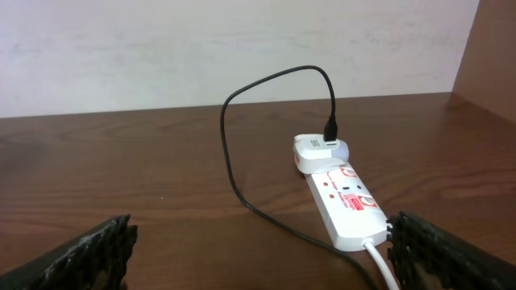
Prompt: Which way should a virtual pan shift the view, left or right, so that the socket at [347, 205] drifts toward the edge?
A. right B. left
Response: B

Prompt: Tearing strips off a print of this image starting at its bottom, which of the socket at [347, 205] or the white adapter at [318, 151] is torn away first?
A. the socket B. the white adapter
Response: A

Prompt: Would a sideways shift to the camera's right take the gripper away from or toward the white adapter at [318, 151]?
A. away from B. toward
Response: B

